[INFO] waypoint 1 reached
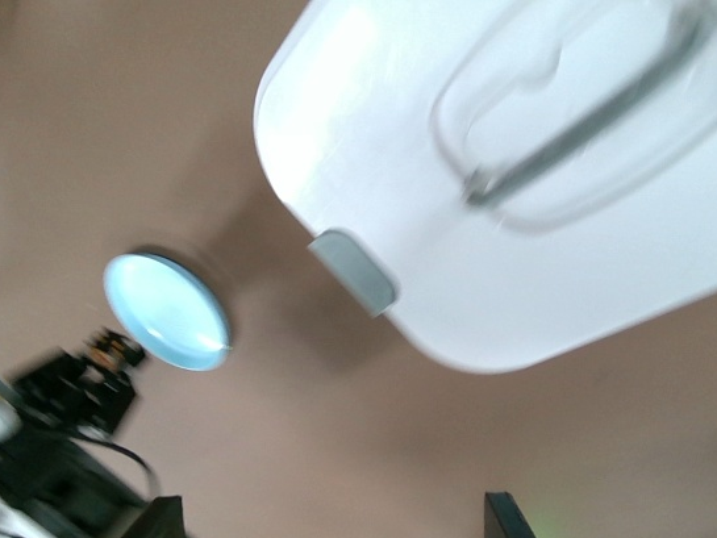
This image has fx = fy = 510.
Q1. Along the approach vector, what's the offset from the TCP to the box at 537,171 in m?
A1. 0.103 meters

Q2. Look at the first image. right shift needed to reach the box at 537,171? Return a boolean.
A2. true

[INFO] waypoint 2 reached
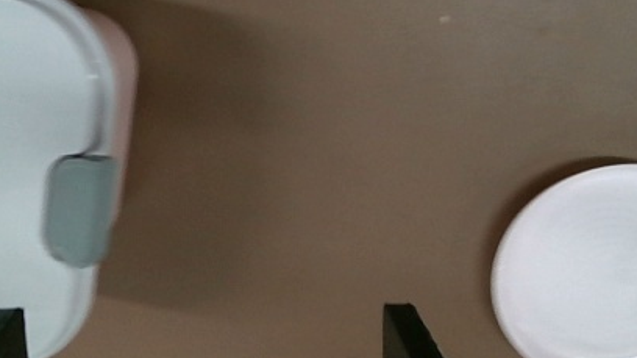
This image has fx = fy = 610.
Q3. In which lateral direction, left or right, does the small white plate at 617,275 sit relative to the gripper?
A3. right

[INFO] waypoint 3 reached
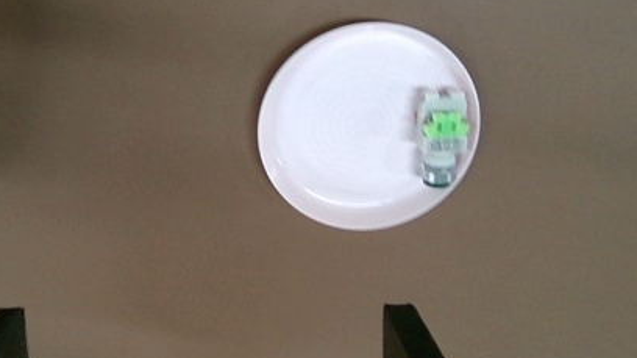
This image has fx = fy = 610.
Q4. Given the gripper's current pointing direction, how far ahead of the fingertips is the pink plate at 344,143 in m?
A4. 0.354 meters

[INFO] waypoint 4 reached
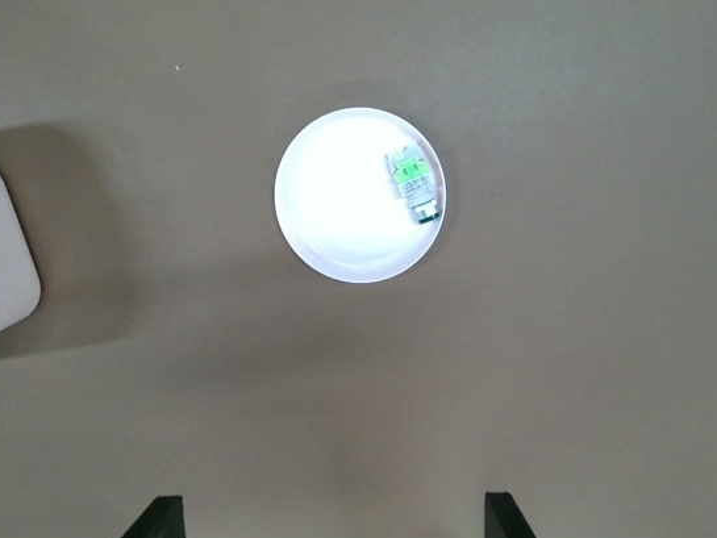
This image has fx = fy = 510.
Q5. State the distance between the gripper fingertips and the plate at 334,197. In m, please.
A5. 0.439 meters

